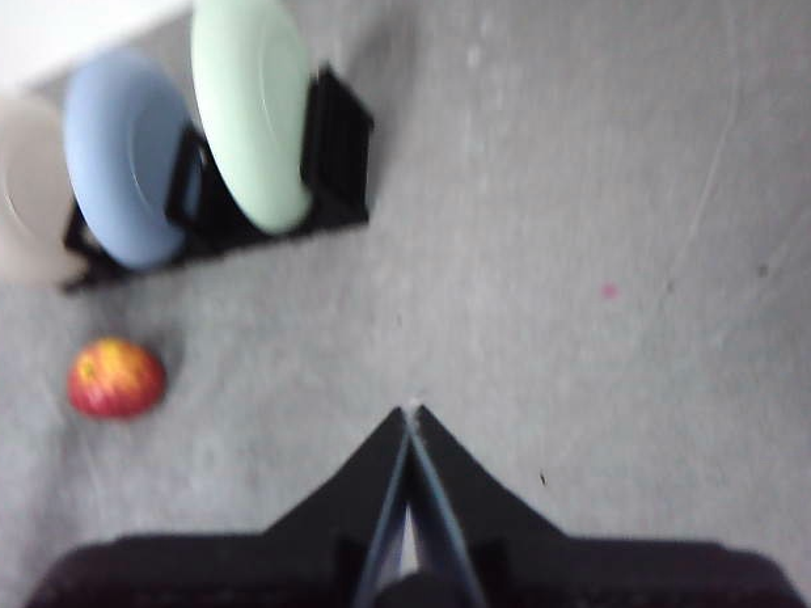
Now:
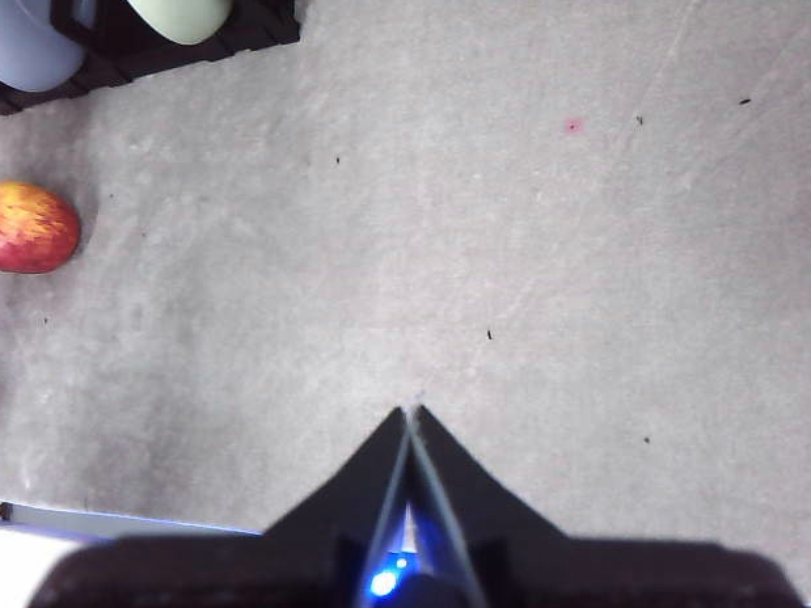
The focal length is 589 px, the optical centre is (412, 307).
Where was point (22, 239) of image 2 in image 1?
[117, 389]
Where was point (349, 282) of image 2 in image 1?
hidden
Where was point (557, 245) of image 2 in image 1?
[603, 396]
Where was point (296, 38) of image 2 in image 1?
[366, 224]
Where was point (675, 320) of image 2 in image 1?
[722, 469]
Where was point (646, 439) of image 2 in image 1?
hidden
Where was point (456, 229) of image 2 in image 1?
[507, 381]
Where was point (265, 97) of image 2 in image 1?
[338, 269]
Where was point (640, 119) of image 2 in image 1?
[670, 287]
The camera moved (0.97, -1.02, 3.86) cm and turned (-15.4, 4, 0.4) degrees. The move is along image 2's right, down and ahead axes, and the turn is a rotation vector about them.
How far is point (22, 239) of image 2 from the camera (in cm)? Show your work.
Match in image 1: (117, 389)
Lens distortion: small
With the camera's turn undone = (117, 389) rotated by (15.4, -4, -0.4) degrees = (64, 232)
Parallax in x = 64 - 22 = 42 px
Pixels from centre = 64 - 412 = -348 px
Depth = (focal length · move right - pixels from centre · move ahead) / parallax = (589 · 0.97 - (-348) · 3.86) / 42 = (571.33 - (-1343.28)) / 42 = 1914.61 / 42 = 45.6 cm
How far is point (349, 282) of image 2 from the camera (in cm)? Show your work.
Match in image 1: hidden, so can't triangulate
Depth by eye ≈ 39.9 cm
